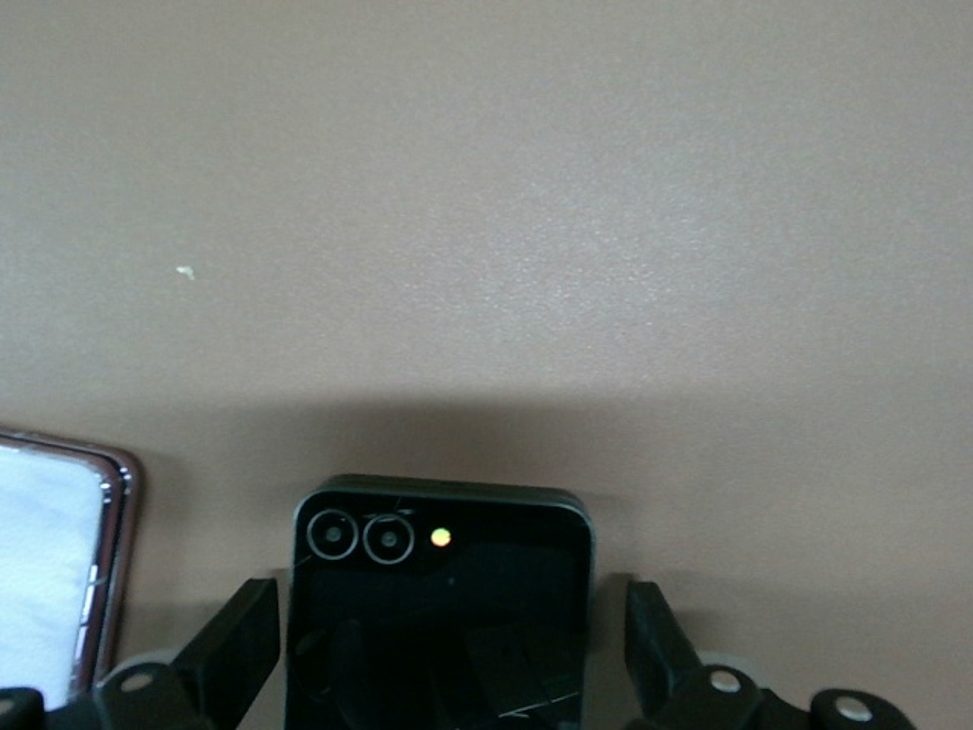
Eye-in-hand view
- Find the offset of the phone seen at [441, 593] from the fingertip point, expressed in the gripper frame. Roughly is fine.
- Left 0 centimeters; up 1 centimeter; back 3 centimeters
